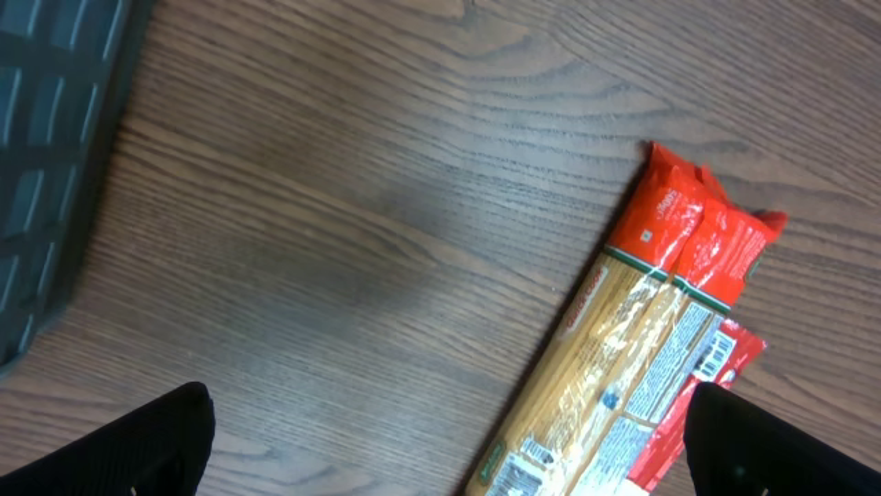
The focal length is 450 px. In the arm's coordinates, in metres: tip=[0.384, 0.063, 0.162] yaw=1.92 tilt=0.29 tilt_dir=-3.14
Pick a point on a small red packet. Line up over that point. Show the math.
Small red packet: pixel (735, 349)
Spot straight below the gripper: (411, 252)
Gap right in the image ~ 0.211 m
Gap up in the image ~ -0.065 m
Image right, in the arm's axes = (cos(yaw), sin(yaw)) = (cos(1.92), sin(1.92)) = (-0.342, 0.940)
Image up, in the arm's axes = (-sin(yaw), cos(yaw)) = (-0.940, -0.342)
Move = gap right * image right + gap up * image up = 0.211 * (-0.342, 0.940) + (-0.065) * (-0.940, -0.342) = (-0.011, 0.221) m
Goal = tip + move = (0.384, 0.063) + (-0.011, 0.221) = (0.373, 0.284) m
Length of the move = sqrt((-0.011)**2 + 0.221**2) = 0.221 m
Lined up already (within 0.02 m)? 0.221 >= 0.02, so no
